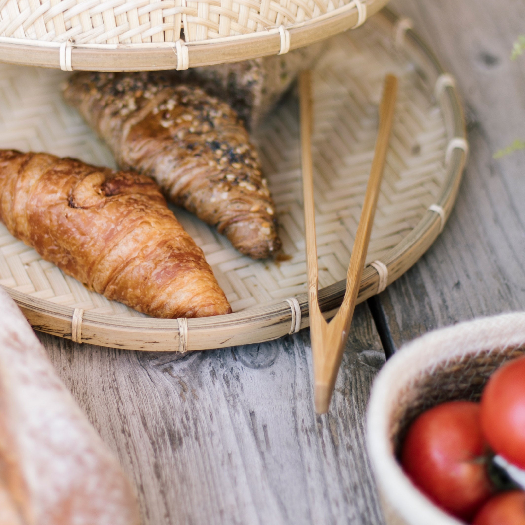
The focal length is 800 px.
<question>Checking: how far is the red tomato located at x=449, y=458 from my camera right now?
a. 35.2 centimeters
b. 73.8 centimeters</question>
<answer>a.</answer>
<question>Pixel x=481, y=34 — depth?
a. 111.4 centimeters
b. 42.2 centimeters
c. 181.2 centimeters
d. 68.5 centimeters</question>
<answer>d.</answer>
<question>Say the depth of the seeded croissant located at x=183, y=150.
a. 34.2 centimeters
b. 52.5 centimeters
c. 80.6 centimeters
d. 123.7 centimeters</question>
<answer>b.</answer>
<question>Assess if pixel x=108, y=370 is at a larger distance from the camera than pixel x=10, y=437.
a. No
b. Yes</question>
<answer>b.</answer>
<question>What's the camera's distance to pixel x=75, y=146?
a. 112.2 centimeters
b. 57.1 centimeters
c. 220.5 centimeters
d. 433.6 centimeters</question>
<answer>b.</answer>
